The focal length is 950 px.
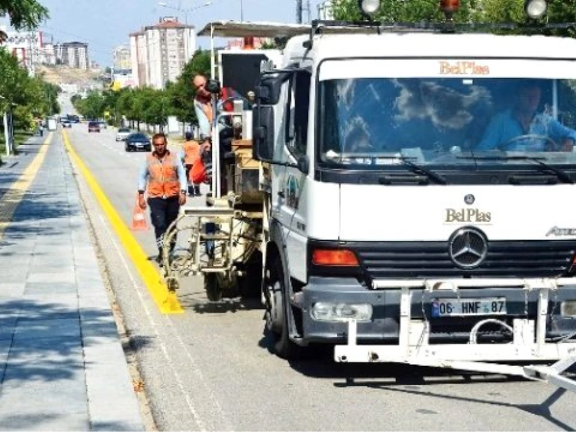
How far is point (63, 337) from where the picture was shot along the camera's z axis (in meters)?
7.85

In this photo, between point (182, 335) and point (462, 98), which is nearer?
point (462, 98)

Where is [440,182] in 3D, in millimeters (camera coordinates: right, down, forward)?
(988, -216, 6137)

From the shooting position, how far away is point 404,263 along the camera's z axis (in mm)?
6191

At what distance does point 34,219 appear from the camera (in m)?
18.4

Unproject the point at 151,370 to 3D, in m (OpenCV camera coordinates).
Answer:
(-1.02, 1.16, 7.14)

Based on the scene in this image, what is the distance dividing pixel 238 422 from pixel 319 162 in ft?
5.79

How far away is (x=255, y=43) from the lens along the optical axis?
11541 mm

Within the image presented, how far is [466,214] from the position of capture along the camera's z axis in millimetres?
6182

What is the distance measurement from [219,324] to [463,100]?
3.51m

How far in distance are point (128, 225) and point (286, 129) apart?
36.4 feet

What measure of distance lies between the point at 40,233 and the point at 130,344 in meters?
8.34

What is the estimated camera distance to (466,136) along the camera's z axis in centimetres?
634

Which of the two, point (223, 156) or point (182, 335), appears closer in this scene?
point (182, 335)

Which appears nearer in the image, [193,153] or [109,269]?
[109,269]

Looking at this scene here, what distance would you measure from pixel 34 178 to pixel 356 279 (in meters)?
28.5

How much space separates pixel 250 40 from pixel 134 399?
5.92 m

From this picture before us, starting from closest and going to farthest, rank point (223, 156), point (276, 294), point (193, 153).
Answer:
point (276, 294) → point (223, 156) → point (193, 153)

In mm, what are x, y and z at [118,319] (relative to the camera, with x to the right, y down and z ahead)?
(-1620, 983, 9100)

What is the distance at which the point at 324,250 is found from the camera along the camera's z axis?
6.23m

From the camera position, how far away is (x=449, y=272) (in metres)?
6.19

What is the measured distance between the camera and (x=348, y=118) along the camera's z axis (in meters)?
6.30

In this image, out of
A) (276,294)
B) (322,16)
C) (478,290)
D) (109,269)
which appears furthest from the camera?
(322,16)
